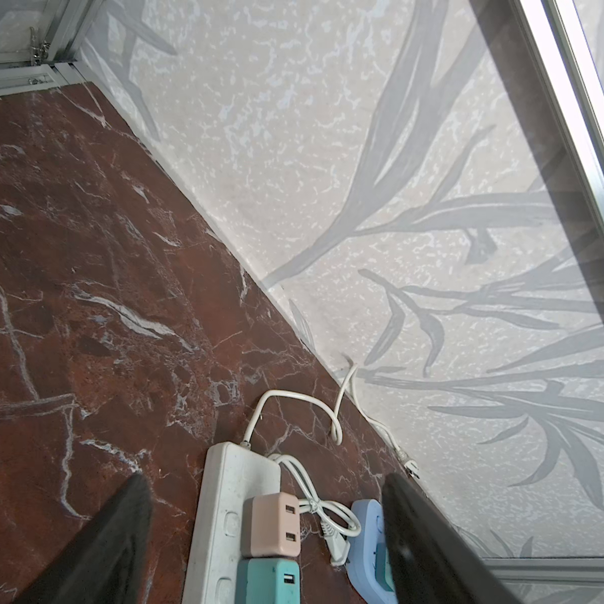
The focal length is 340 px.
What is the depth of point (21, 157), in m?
0.305
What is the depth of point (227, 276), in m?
0.457
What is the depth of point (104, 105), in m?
0.408
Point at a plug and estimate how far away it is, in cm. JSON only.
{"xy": [273, 531], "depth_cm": 26.8}
